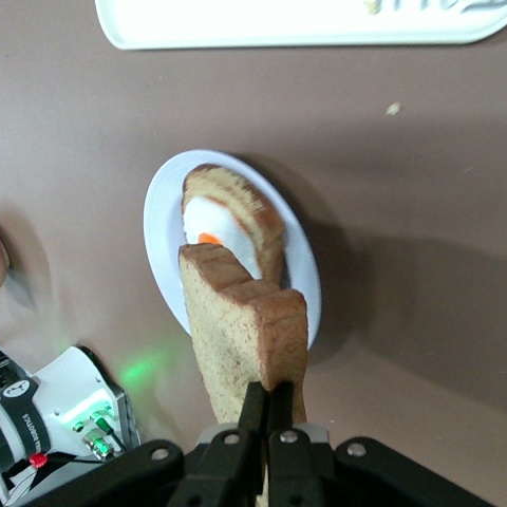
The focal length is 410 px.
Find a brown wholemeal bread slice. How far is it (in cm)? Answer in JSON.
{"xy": [212, 182], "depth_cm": 31.5}
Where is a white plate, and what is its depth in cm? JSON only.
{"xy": [163, 222], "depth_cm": 41.0}
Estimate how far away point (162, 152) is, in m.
0.42
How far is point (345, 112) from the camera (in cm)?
28.8
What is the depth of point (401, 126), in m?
0.27
